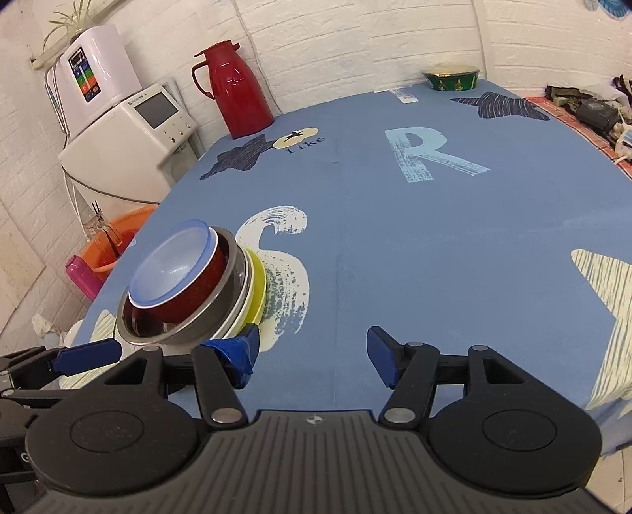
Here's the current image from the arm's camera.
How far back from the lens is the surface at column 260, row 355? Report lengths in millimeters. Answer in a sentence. The surface at column 260, row 355 lies at roughly 241 millimeters from the camera.
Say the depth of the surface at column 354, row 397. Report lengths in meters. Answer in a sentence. The range from the camera to the surface at column 354, row 397 is 0.190 meters.
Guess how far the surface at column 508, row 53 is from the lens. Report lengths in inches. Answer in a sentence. The range from the camera to the surface at column 508, row 53 is 23.5 inches.
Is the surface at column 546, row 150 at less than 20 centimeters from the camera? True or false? false
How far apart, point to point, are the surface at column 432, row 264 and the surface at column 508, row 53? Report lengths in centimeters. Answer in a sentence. The 3D distance between the surface at column 432, row 264 and the surface at column 508, row 53 comes to 87.5 centimeters.
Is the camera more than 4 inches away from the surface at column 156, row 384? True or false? false
